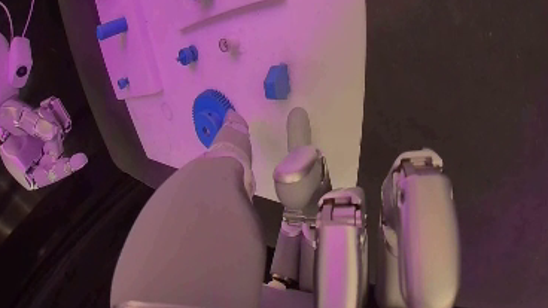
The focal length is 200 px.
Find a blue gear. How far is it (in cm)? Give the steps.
Pixel: (209, 110)
Edges: (196, 131), (221, 94)
Size in the image = sqrt((221 - 196)^2 + (131 - 94)^2) = 45 px
True size ≈ 4.4 cm
Depth = focal length * true size / size in the image = 200 * 4.4 / 45 = 19.6 cm
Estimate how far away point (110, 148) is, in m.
0.52
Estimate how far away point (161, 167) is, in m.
0.35
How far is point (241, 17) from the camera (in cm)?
14.3
